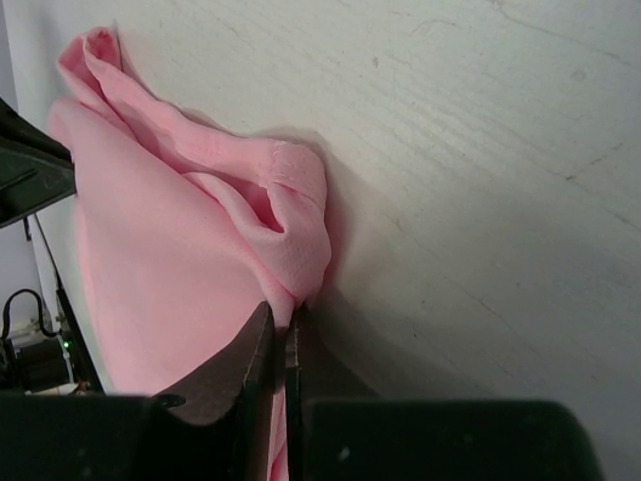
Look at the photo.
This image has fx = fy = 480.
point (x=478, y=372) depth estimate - 0.10 m
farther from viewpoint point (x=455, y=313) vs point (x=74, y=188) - point (x=74, y=188)
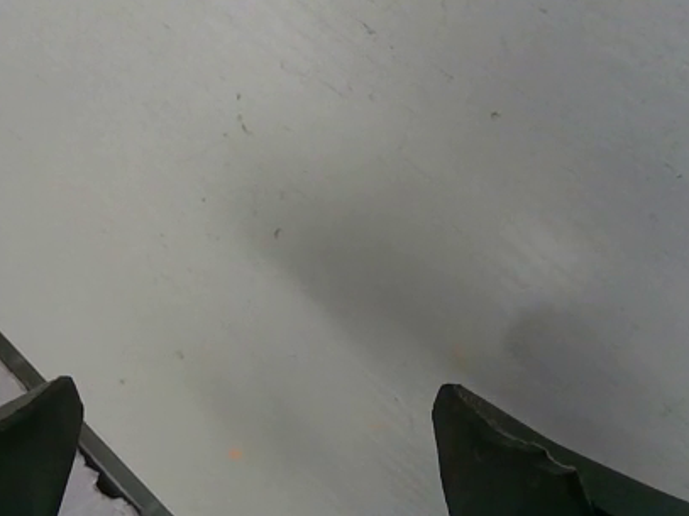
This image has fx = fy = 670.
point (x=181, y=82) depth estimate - 0.21 m
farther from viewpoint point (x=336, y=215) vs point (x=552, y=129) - point (x=336, y=215)
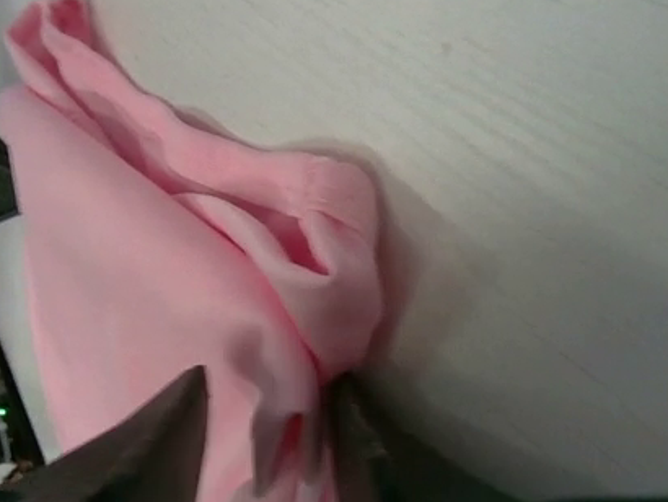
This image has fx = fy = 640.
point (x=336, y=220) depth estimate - 0.13 m
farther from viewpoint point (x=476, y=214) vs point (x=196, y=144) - point (x=196, y=144)
